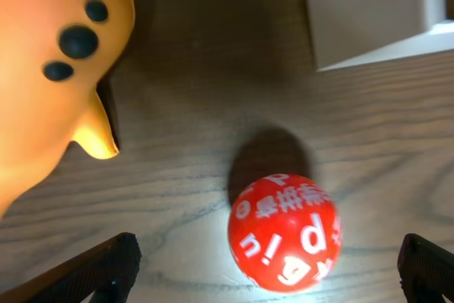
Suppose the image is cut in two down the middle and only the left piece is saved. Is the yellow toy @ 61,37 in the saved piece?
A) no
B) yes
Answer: B
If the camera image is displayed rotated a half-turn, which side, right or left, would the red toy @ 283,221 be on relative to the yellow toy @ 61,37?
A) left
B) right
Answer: A
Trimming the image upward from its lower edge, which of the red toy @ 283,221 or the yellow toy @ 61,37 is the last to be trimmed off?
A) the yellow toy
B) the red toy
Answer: A
